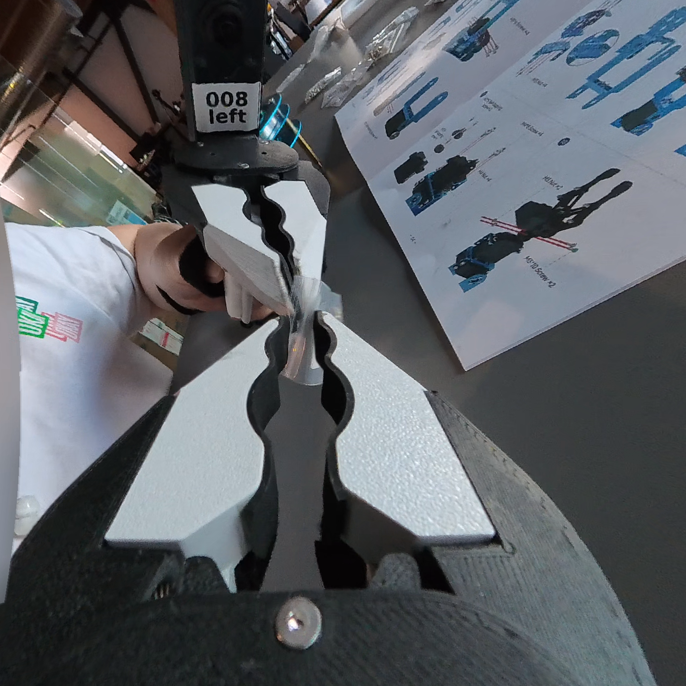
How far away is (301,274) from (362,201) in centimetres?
17.9

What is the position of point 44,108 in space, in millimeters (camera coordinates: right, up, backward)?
(-2948, 2297, -3580)

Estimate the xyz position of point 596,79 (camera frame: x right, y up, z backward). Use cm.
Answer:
(13.3, 14.1, -22.9)

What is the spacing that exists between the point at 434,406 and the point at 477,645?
0.05 m

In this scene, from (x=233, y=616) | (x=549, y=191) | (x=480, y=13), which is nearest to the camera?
(x=233, y=616)

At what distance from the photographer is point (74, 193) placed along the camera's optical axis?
314.3cm

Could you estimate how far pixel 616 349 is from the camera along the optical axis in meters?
0.15

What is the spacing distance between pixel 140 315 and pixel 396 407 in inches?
15.13

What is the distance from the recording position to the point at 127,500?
6.6 centimetres

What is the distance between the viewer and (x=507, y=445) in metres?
0.15

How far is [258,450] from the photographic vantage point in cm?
7.8

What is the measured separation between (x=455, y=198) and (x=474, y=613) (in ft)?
0.76

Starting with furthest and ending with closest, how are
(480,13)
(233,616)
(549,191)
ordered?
(480,13), (549,191), (233,616)

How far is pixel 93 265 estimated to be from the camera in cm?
35.4

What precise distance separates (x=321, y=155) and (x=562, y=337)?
0.35 meters

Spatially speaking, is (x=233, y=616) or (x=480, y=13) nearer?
(x=233, y=616)

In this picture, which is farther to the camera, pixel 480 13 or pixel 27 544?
pixel 480 13

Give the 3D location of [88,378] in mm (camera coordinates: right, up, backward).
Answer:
(-192, -27, -270)

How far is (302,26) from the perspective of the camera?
3804mm

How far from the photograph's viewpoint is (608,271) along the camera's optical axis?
16.4 centimetres

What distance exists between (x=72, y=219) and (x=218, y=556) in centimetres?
386.7

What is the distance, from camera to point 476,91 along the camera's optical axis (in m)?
0.29

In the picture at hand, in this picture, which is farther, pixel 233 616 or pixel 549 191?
pixel 549 191
